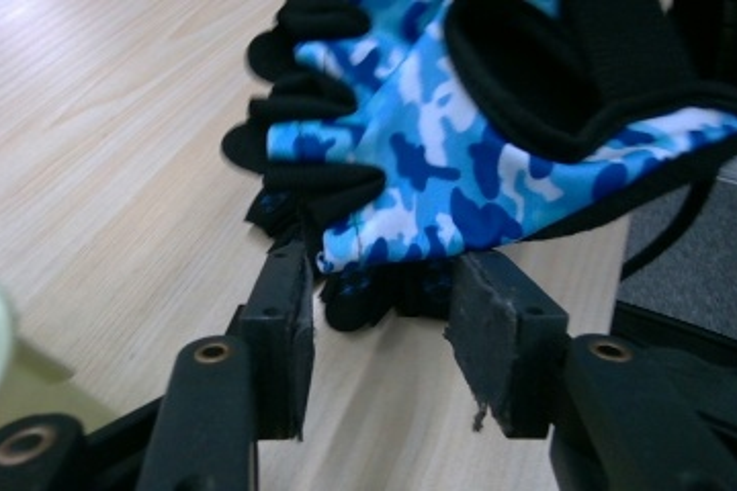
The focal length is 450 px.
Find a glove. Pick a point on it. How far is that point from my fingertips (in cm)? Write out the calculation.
Where the fingertips would meet: at (386, 275), depth ≈ 11.4 cm
Glove: at (521, 148), depth ≈ 9.8 cm
Forward = object depth − fingertip depth = 9.8 − 11.4 = -1.6 cm
Right of the fingertips ≈ 2.9 cm
Down from the fingertips ≈ -2.9 cm
Total distance = √(forward² + right² + down²) = √((-1.6)² + 2.9² + (-2.9)²) = 4.4 cm
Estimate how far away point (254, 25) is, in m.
0.265
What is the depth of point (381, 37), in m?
0.114
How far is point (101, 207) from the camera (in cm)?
18.7
